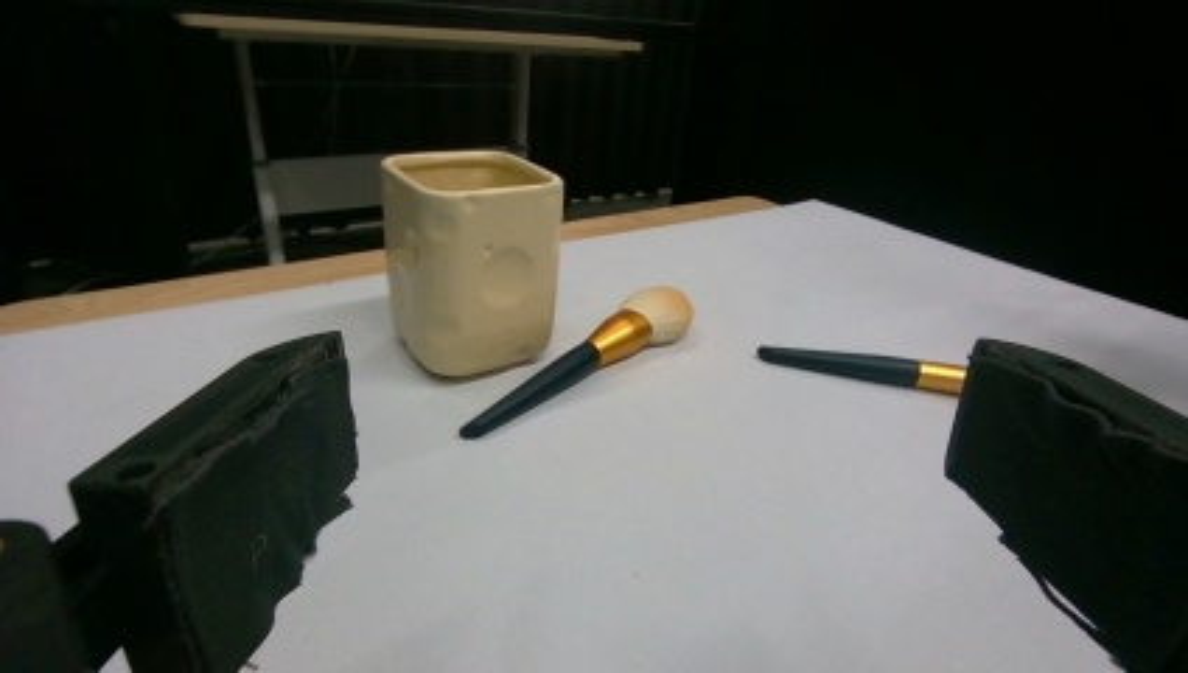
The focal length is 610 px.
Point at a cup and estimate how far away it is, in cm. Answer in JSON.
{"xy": [472, 203], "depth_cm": 29.6}
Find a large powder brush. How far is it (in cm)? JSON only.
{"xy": [648, 323], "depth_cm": 38.9}
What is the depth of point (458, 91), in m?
2.062
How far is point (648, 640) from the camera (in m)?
0.216
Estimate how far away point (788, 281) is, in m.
0.526
